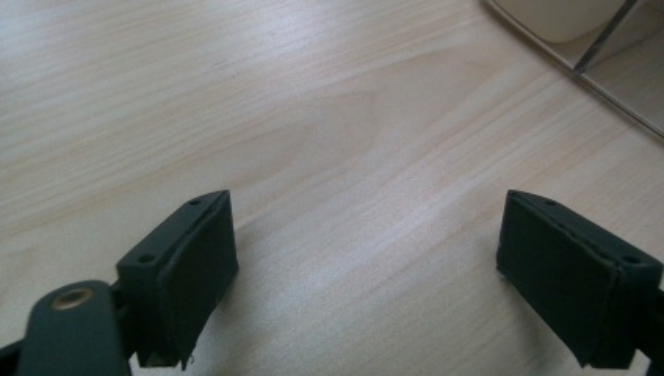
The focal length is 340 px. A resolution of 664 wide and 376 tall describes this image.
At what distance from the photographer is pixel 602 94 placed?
0.132 metres

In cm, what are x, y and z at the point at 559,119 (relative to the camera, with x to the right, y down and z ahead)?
(8.6, -2.5, 12.7)

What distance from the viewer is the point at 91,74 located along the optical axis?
0.462 ft

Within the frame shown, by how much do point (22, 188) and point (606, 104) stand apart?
215 millimetres

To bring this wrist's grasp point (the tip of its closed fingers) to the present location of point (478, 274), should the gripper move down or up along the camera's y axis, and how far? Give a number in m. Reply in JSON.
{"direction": "down", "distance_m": 0.019}

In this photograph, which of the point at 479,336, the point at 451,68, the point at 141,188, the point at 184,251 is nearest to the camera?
the point at 184,251

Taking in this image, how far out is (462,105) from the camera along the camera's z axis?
13.1 centimetres

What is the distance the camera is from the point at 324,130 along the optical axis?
0.411ft

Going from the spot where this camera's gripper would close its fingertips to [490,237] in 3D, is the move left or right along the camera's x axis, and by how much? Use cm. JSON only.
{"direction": "right", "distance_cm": 3.9}

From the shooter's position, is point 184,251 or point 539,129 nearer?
point 184,251

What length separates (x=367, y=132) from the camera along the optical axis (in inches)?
4.90

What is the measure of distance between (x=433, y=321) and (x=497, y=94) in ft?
0.302

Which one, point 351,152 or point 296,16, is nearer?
point 351,152

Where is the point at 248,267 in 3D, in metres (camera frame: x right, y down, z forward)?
(-0.024, 0.024, 0.100)

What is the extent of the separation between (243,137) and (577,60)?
13.2cm

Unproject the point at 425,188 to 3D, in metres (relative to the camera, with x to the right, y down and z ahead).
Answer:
(0.031, 0.000, 0.113)

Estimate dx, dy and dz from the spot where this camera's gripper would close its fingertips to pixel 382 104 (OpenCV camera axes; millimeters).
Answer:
(10, -39, 19)

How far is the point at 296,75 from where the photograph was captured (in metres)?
0.139

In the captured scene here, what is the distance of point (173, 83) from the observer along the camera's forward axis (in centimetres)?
13.8

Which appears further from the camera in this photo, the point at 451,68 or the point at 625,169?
the point at 451,68

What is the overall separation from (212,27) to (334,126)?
8.1 centimetres

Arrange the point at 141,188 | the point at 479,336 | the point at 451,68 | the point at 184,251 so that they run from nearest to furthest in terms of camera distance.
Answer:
the point at 184,251 → the point at 479,336 → the point at 141,188 → the point at 451,68

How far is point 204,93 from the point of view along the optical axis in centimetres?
13.5

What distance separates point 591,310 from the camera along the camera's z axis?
6.2 centimetres

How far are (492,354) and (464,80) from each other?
101 mm

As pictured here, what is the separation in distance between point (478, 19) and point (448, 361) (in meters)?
0.146

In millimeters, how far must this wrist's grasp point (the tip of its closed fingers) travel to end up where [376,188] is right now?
8
